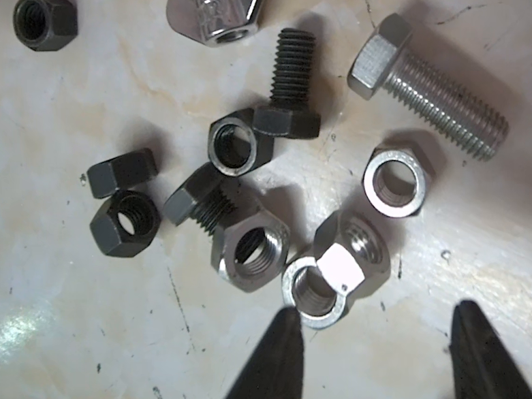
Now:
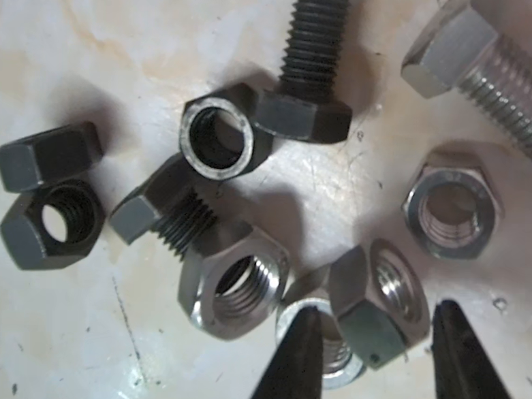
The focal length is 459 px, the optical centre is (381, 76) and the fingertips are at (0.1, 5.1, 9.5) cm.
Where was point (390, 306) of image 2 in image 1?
[360, 255]
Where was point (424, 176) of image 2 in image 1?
[374, 157]
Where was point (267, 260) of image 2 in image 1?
[272, 231]
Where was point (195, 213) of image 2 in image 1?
[221, 203]
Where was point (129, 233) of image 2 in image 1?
[176, 217]
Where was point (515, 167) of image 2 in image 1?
[442, 146]
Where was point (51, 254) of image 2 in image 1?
[124, 241]
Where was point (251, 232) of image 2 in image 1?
[259, 211]
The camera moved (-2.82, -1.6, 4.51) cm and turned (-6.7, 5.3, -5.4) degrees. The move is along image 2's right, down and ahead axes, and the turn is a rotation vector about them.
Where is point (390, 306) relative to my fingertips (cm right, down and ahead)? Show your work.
Same point in image 1: (360, 255)
Lens distortion: small
Without the rotation = (360, 255) rotated by (6.7, -5.3, 5.4) degrees = (305, 192)
Disparity in y = 192 − 306 = -114 px
Pixels from centre = 192 − 76 = 116 px
Depth = (focal length × move down − pixels from centre × move ahead) ÷ disparity = (459 × (-1.6) − 116 × 4.51) ÷ (-114) = (-734.4 − 523.16) ÷ (-114) = -1257.56 ÷ (-114) = 11.0 cm
Right of the camera ≈ 0.2 cm
Down from the camera ≈ 5.2 cm
From the fingertips = (right, down, depth) − fingertips = (0.2, 5.2, 11.0) − (0.1, 5.1, 9.5) = (0.1, 0.1, 1.5) cm
Would closing now pinch that exact spot? maybe
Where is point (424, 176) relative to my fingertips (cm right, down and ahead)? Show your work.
Same point in image 1: (374, 157)
Lens distortion: small
Without the rotation = (374, 157) rotated by (6.7, -5.3, 5.4) degrees = (327, 100)
Disparity in x = 327 − 424 = -97 px
Pixels from centre = 327 − 381 = -54 px
Depth = (focal length × move right − pixels from centre × move ahead) ÷ disparity = (459 × (-2.82) − (-54) × 4.51) ÷ (-97) = (-1294.38 − (-243.54)) ÷ (-97) = -1050.84 ÷ (-97) = 10.8 cm
Right of the camera ≈ 1.0 cm
Down from the camera ≈ 2.2 cm
From the fingertips = (right, down, depth) − fingertips = (1.0, 2.2, 10.8) − (0.1, 5.1, 9.5) = (0.9, -2.9, 1.3) cm
Would closing now pinch that exact spot? no
